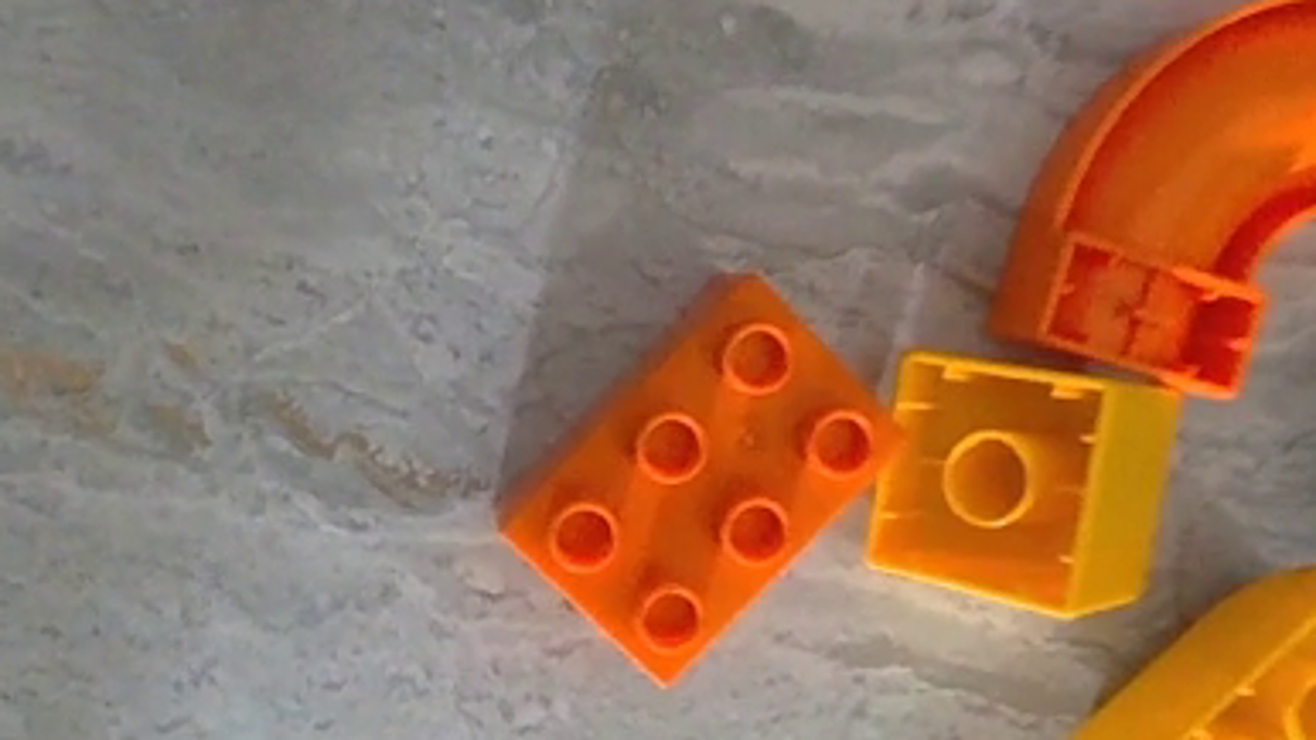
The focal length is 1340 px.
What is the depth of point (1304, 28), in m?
0.188
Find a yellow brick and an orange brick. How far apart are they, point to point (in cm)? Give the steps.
Yellow brick: pixel (1021, 489), depth ≈ 18.2 cm
Orange brick: pixel (717, 458), depth ≈ 17.6 cm
Gap across the image ≈ 4.2 cm
Depth gap = 18.2 - 17.6 = 0.6 cm
Straight-line distance = √(gap across the image² + depth gap²) = √(4.2² + 0.6²) = 4.2 cm
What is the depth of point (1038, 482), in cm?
18.0
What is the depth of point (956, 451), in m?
0.186
